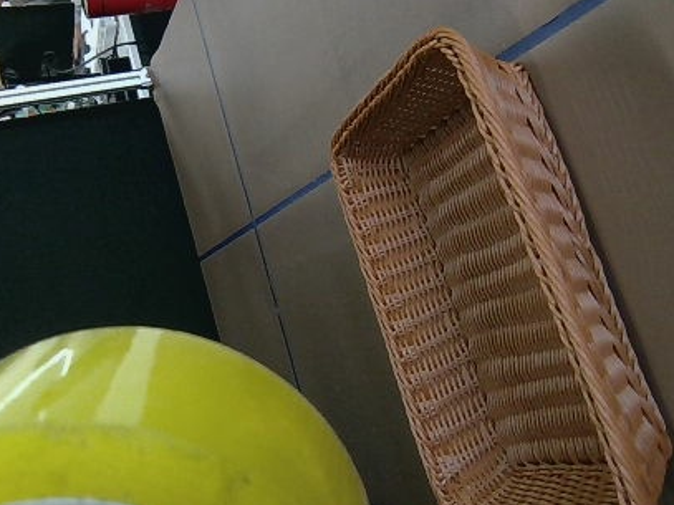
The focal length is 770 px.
- depth to the surface at (366,192): 68.2 cm
- depth to the surface at (426,378): 67.2 cm
- depth to the surface at (277,379): 13.3 cm
